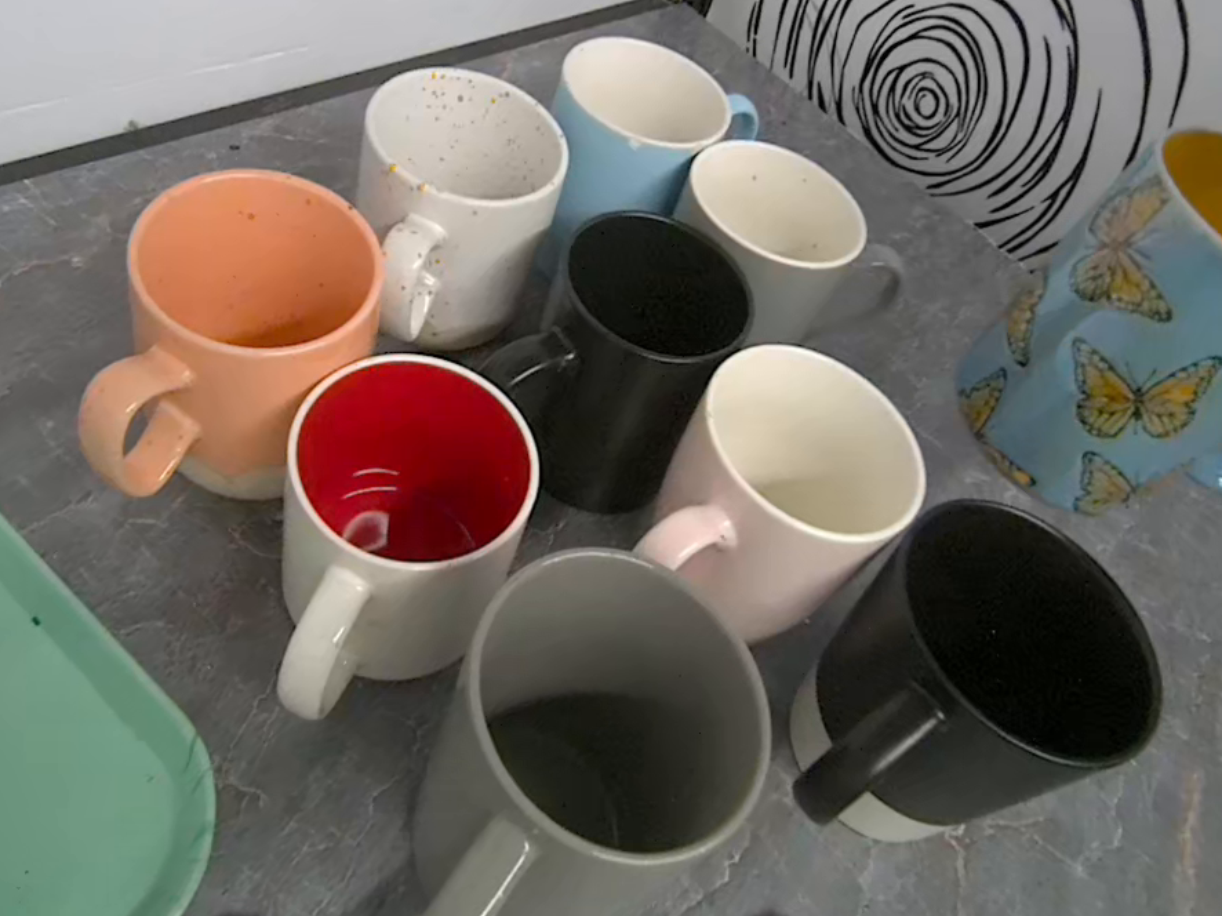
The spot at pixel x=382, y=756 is 0 centimetres above the table.
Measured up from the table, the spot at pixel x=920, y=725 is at 9 centimetres.
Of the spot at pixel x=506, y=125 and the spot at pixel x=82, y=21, the spot at pixel x=82, y=21 is lower.
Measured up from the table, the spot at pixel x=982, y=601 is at 7 centimetres.
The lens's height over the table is 32 centimetres.
